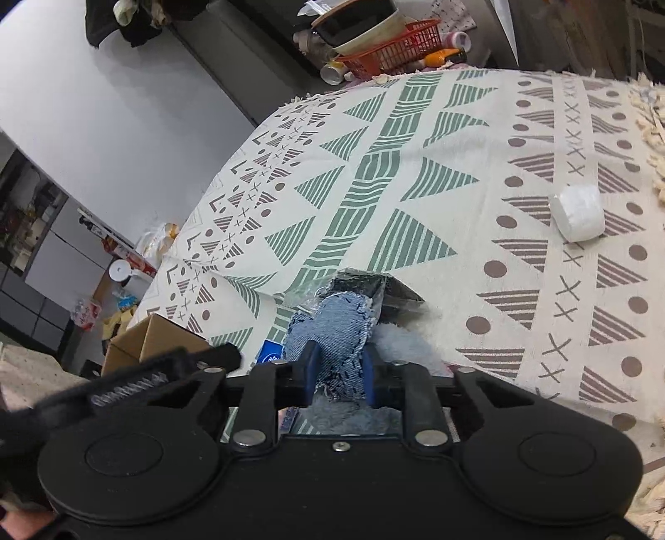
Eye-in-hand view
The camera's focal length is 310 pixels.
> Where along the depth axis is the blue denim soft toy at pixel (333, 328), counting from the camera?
14.6 cm
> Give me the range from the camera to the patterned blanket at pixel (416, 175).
31.5 cm
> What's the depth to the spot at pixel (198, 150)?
140.2 cm
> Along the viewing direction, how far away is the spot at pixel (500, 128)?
27.8 cm
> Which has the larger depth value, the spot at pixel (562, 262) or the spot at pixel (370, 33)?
the spot at pixel (370, 33)
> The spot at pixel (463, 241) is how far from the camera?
24.4 cm
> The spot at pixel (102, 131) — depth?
98.7 cm
